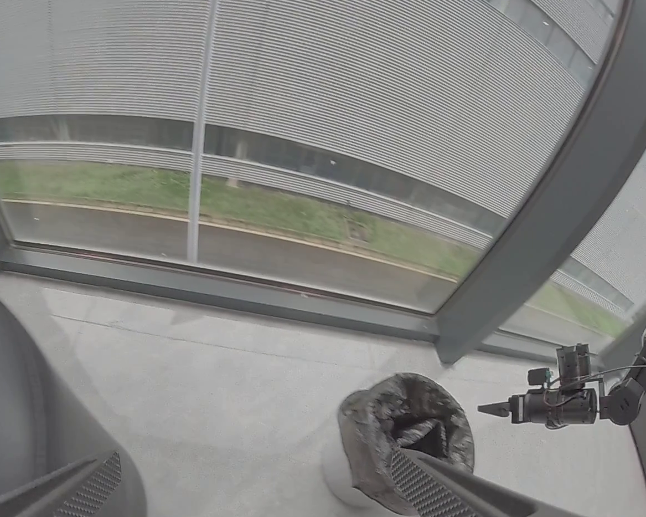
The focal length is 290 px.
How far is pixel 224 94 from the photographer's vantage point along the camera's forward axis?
0.504 meters

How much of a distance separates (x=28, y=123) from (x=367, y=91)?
28.77 inches

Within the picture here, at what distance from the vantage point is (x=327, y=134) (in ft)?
1.921

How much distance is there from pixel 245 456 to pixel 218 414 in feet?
0.346

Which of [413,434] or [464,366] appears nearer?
[413,434]

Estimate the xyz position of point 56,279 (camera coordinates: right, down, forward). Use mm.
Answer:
(-733, 28, 585)

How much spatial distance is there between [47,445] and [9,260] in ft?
2.828

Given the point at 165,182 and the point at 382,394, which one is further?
the point at 165,182

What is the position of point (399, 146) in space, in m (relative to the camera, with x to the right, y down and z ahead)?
(0.168, -0.239, 0.619)

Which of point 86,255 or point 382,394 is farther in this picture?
point 86,255

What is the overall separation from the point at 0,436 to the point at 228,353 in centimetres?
58.2

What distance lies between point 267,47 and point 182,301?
2.021 ft

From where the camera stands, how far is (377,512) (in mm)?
476

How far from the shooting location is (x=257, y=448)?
0.494m

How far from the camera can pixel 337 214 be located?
706mm

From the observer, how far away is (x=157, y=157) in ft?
1.799

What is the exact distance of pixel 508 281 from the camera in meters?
0.724

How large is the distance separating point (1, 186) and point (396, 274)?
113.6 cm

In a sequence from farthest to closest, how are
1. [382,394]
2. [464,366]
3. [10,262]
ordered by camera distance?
1. [464,366]
2. [10,262]
3. [382,394]

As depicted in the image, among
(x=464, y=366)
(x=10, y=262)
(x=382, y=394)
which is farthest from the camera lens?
(x=464, y=366)

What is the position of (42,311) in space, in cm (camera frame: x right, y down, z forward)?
(-71.6, 10.7, 50.9)

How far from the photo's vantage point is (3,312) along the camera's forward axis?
0.127 m

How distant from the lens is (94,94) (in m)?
0.434
